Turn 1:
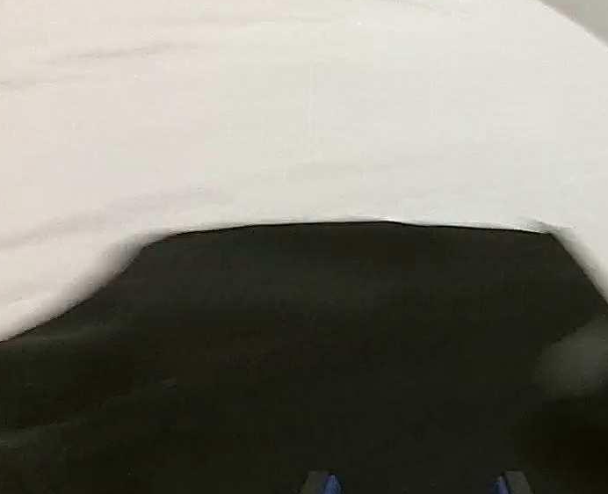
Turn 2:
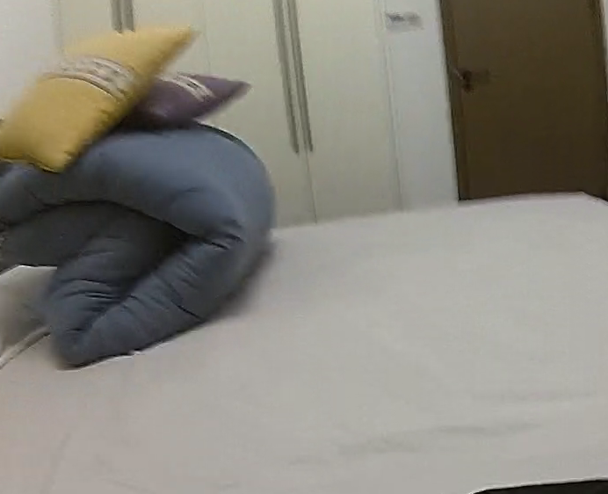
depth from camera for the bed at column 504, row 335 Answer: It's 0.805 m away.
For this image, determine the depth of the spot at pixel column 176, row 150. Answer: Roughly 1.278 m from the viewpoint.
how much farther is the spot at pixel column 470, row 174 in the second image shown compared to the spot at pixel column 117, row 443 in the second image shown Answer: Around 2.863 m deeper.
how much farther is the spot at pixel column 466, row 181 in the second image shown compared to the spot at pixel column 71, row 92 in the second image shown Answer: About 2.378 m further away.
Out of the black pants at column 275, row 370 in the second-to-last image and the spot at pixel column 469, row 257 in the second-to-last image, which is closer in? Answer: The black pants at column 275, row 370 in the second-to-last image is nearer the lens.
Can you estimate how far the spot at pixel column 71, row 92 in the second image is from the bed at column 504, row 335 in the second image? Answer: It comes to 1.160 m.
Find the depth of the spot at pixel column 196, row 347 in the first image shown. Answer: 0.187 m, roughly.
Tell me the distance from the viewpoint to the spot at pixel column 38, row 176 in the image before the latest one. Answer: Roughly 0.299 m.
